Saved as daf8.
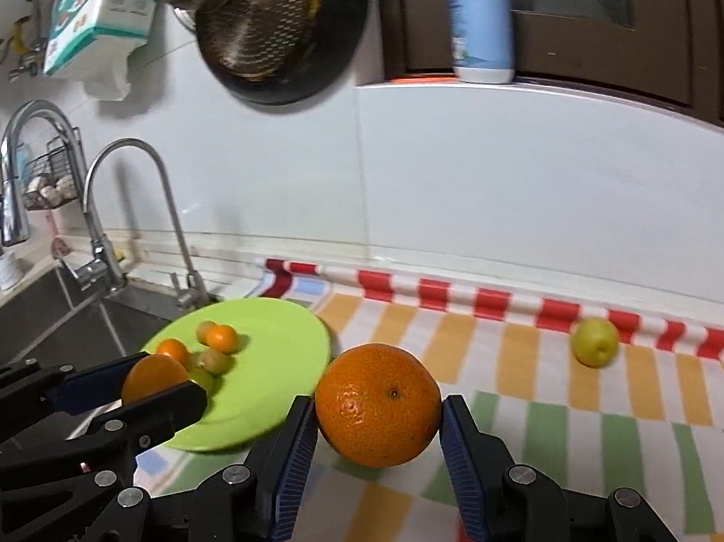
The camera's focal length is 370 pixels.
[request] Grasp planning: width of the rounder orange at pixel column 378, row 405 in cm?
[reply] About 4.1 cm across.
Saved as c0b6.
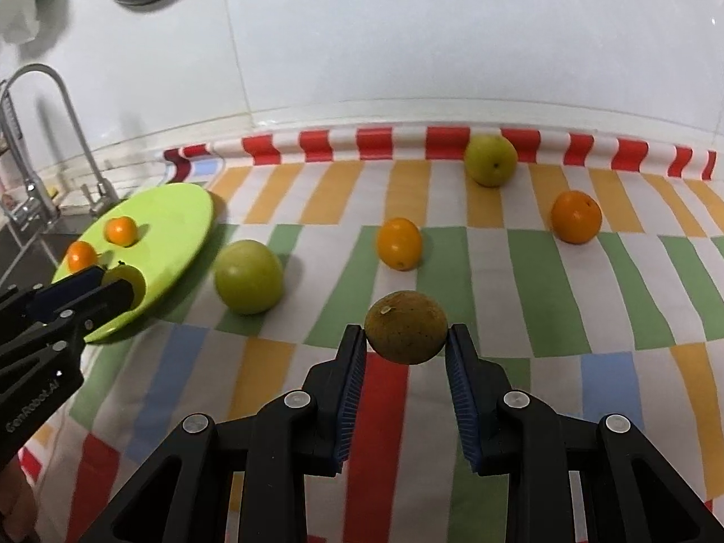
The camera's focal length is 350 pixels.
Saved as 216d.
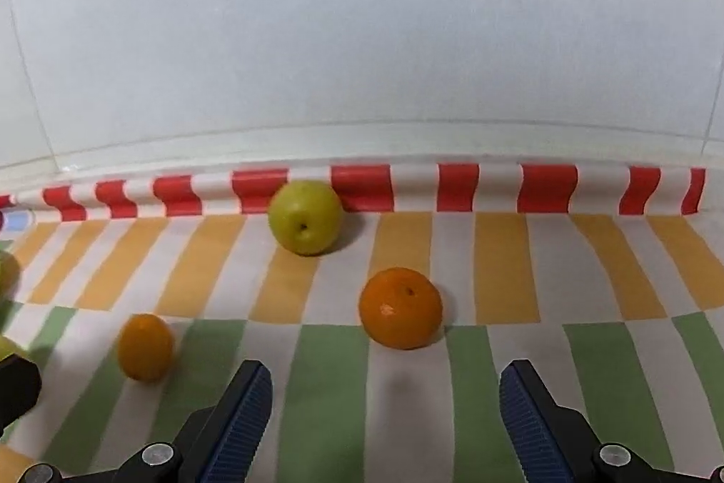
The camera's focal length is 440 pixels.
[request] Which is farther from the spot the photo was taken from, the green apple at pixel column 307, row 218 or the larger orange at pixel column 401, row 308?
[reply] The green apple, it's more distant.
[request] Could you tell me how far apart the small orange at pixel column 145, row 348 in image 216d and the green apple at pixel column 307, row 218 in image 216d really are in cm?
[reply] It comes to 12.2 cm.
